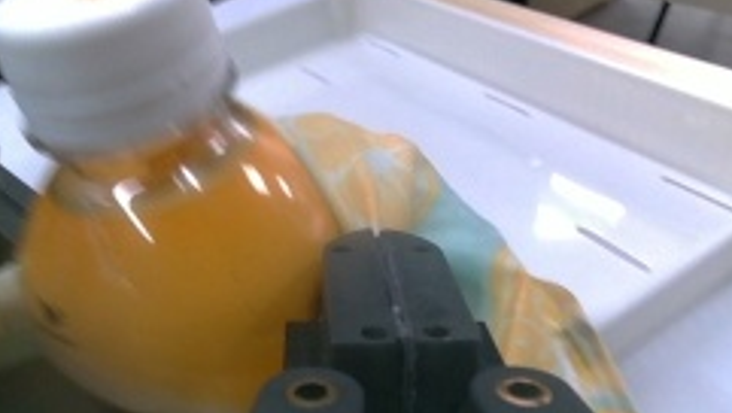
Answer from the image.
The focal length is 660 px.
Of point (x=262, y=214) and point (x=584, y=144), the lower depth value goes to point (x=262, y=214).
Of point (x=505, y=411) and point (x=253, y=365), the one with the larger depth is point (x=253, y=365).
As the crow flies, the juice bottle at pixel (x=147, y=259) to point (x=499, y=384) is 4.5 cm.
